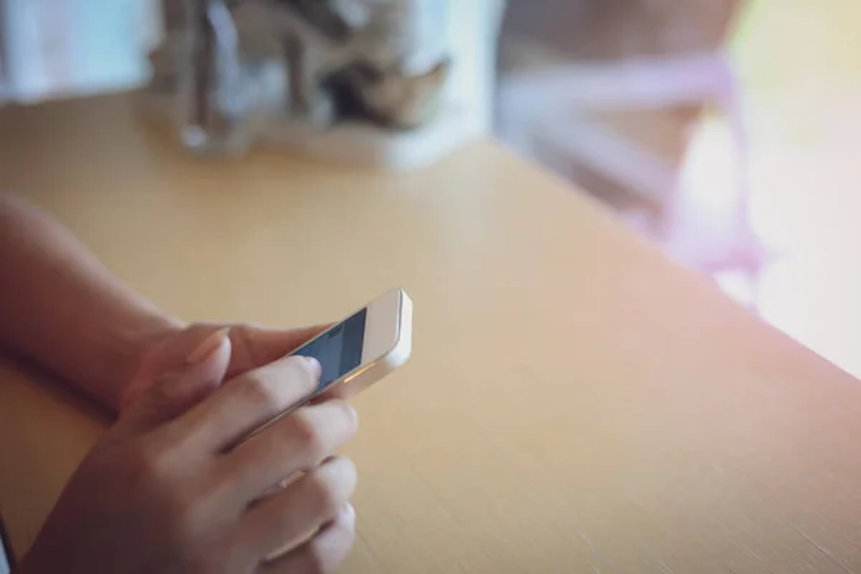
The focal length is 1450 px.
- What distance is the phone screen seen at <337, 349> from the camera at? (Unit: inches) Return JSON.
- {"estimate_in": 22.6}
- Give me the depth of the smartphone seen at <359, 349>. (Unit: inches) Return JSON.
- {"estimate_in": 22.1}
